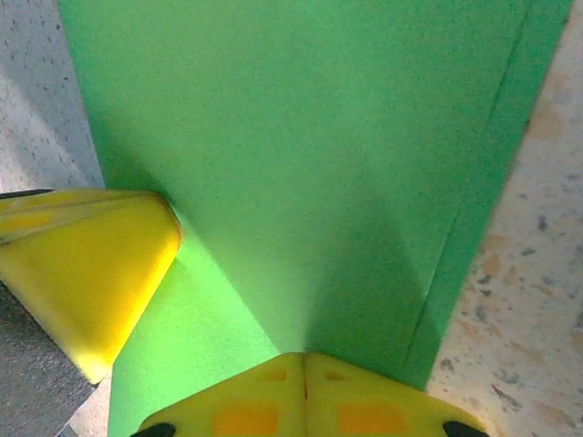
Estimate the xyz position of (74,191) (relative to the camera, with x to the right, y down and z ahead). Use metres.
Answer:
(-0.057, -0.007, 0.115)

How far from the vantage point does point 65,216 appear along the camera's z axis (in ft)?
0.300

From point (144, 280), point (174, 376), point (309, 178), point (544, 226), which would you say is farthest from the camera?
point (174, 376)

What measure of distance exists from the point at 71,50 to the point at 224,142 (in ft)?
0.234

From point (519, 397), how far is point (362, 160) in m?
0.041

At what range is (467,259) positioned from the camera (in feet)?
0.196

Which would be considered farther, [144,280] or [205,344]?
[205,344]

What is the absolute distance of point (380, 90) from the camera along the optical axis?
0.060 meters

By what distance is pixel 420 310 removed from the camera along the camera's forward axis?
0.068 meters

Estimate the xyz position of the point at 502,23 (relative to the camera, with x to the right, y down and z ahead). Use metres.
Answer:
(0.024, -0.022, 0.047)

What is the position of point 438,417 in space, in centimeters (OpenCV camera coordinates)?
(2.2, 3.0, 6.4)

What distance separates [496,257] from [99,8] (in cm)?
10.7

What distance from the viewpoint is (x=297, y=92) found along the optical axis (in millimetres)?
71

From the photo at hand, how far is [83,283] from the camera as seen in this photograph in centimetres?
8.7

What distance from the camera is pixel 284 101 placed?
73 mm

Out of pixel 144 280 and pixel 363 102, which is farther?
pixel 144 280

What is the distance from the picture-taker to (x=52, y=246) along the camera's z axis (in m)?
0.083

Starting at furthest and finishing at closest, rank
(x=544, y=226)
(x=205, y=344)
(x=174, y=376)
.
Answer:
(x=174, y=376) > (x=205, y=344) > (x=544, y=226)

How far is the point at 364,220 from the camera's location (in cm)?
6.9

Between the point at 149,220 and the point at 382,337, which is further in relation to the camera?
the point at 149,220

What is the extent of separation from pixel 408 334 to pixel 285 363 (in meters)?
0.026

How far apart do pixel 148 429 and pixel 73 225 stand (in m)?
0.044
